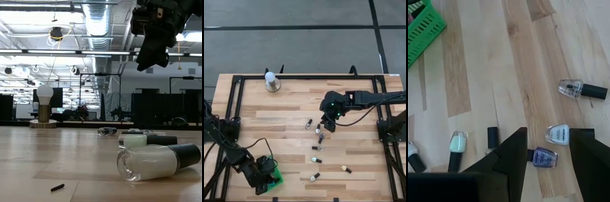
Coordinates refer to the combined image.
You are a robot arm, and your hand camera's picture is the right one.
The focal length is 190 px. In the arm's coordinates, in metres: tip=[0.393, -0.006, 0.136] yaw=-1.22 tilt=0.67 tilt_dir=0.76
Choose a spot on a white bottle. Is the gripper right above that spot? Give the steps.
White bottle: pixel (557, 133)
Where the gripper would land: (572, 143)
Offset right in the image: about -0.017 m
Offset up in the image: about 0.013 m
Image right, in the arm's axes = (cos(yaw), sin(yaw)) = (cos(-1.22), sin(-1.22)) = (0.344, -0.939)
Image up, in the arm's axes = (-sin(yaw), cos(yaw)) = (0.939, 0.344)
Move = offset right * image right + offset up * image up = -0.017 * (0.344, -0.939) + 0.013 * (0.939, 0.344) = (0.006, 0.020) m
Target = tip + move = (0.393, -0.006) + (0.006, 0.020) = (0.399, 0.014) m
Distance to move = sqrt(0.006^2 + 0.020^2) = 0.021 m
Lined up (within 0.02 m)? 0.021 >= 0.02, so no
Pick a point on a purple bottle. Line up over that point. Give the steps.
Purple bottle: pixel (544, 157)
Where the gripper would land: (572, 143)
Offset right in the image: about -0.034 m
Offset up in the image: about -0.017 m
Image right, in the arm's axes = (cos(yaw), sin(yaw)) = (cos(-1.22), sin(-1.22)) = (0.344, -0.939)
Image up, in the arm's axes = (-sin(yaw), cos(yaw)) = (0.939, 0.344)
Move = offset right * image right + offset up * image up = -0.034 * (0.344, -0.939) + (-0.017) * (0.939, 0.344) = (-0.028, 0.026) m
Target = tip + move = (0.393, -0.006) + (-0.028, 0.026) = (0.365, 0.020) m
Distance to move = sqrt((-0.028)^2 + 0.026^2) = 0.038 m
Already lined up (within 0.02 m)? 0.038 >= 0.02, so no
